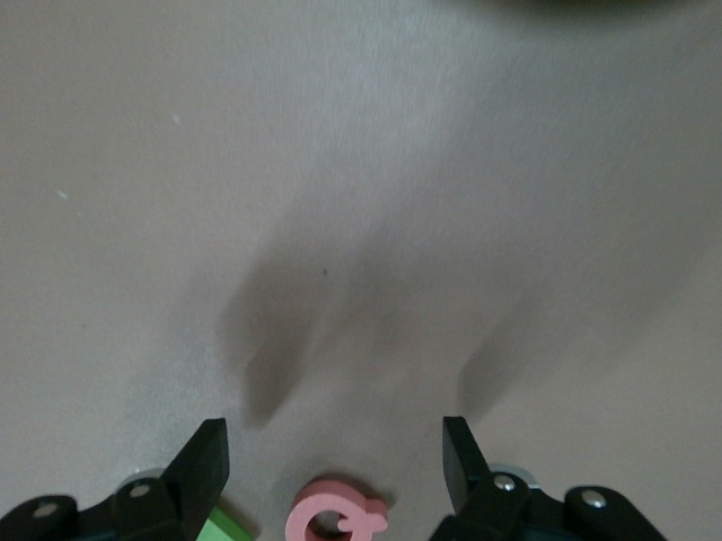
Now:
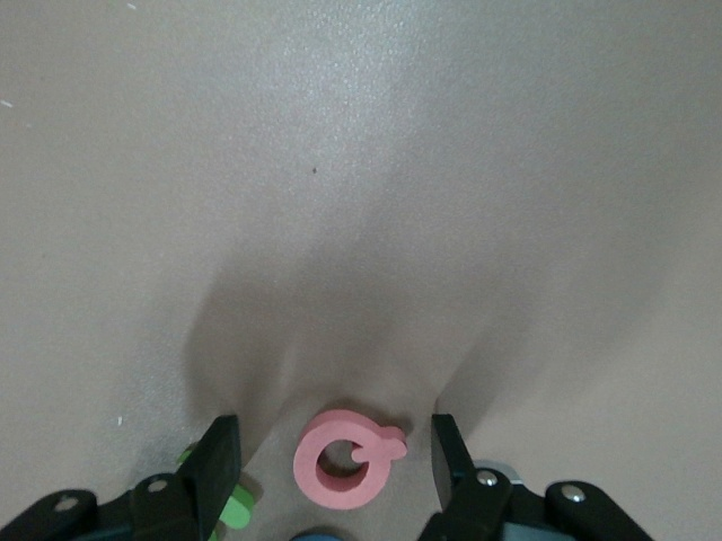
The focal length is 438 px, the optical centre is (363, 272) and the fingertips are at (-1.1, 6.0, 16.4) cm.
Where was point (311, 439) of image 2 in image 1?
[303, 507]
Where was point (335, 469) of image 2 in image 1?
[323, 531]
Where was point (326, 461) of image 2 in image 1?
[316, 524]
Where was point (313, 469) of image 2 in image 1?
[302, 533]
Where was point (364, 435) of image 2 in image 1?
[350, 508]
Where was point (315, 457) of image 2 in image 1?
[305, 523]
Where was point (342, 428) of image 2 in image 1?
[331, 500]
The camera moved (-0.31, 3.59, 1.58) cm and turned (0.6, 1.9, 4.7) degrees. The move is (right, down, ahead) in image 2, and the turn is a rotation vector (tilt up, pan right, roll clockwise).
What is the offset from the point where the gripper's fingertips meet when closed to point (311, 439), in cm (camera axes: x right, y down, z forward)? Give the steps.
Match in image 1: (303, 507)
Lens distortion: small
With the camera's turn undone = (303, 507) rotated by (-0.6, -1.9, -4.7) degrees = (308, 519)
Parallax in y = 519 - 439 = 80 px
Pixels from centre = 519 - 272 = 247 px
Depth = (focal length · move down - pixels from centre · move ahead) / parallax = (438 · 3.59 - 247 · 1.58) / 80 = (1572.42 - 390.26) / 80 = 1182.16 / 80 = 14.8 cm
Right of the camera = (x - centre x) · depth / focal length = (311 - 363) · 14.8 / 438 = -1.8 cm
Down from the camera = (y - centre y) · depth / focal length = (439 - 272) · 14.8 / 438 = 5.6 cm
Offset = (right, down, depth) - fingertips = (-1.8, 5.6, 14.8) - (-1.1, 6.0, 16.4) = (-0.7, -0.4, -1.6) cm
If I closed now, would that point be between the fingertips? yes
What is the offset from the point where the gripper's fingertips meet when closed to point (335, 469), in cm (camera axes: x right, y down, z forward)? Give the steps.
Match in image 1: (323, 531)
Lens distortion: small
With the camera's turn undone = (323, 531) rotated by (-0.6, -1.9, -4.7) degrees = (330, 541)
Parallax in y = 541 - 469 = 72 px
Pixels from centre = 541 - 272 = 269 px
Depth = (focal length · move down - pixels from centre · move ahead) / parallax = (438 · 3.59 - 269 · 1.58) / 72 = (1572.42 - 425.02) / 72 = 1147.4 / 72 = 15.9 cm
Right of the camera = (x - centre x) · depth / focal length = (335 - 363) · 15.9 / 438 = -1.0 cm
Down from the camera = (y - centre y) · depth / focal length = (469 - 272) · 15.9 / 438 = 7.2 cm
Offset = (right, down, depth) - fingertips = (-1.0, 7.2, 15.9) - (-1.1, 6.0, 16.4) = (0.1, 1.2, -0.5) cm
If I closed now, would that point be between the fingertips? maybe
